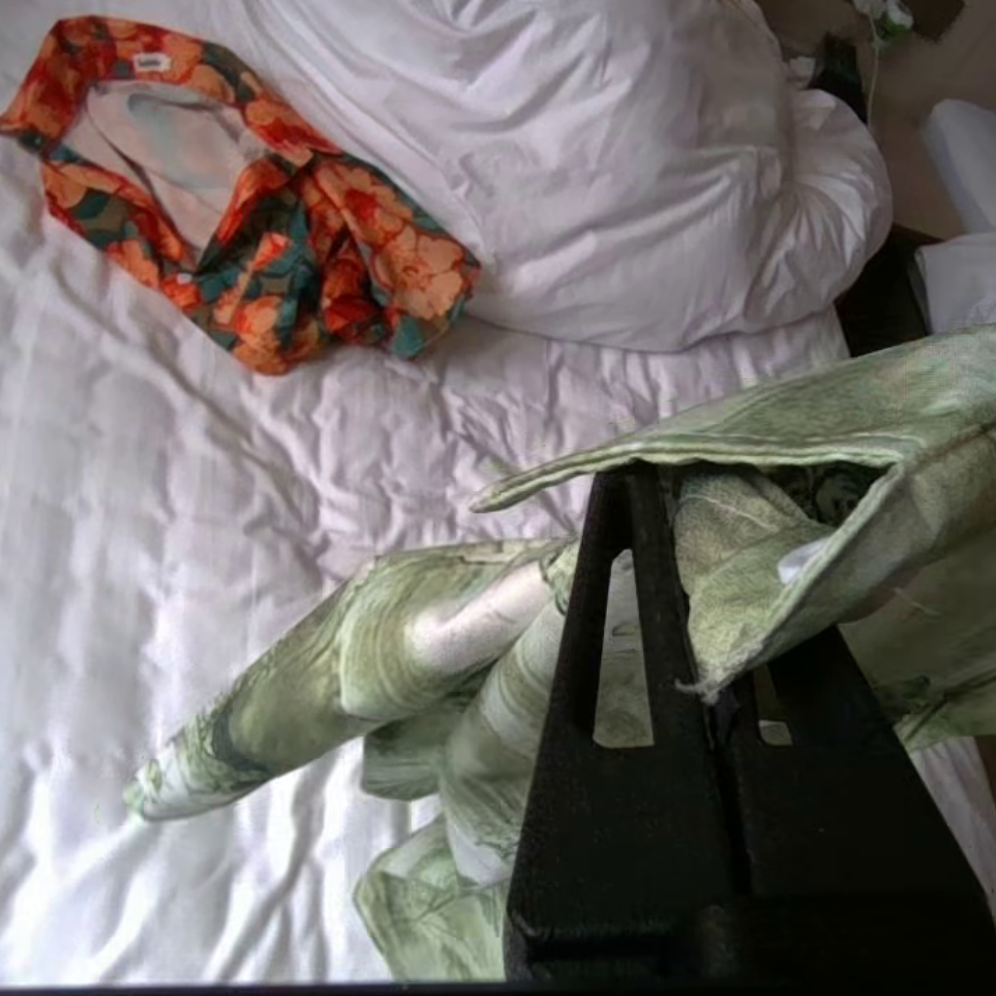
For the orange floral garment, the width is 21.7 cm.
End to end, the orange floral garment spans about 44.8 cm.
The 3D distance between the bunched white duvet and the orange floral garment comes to 34.0 cm.
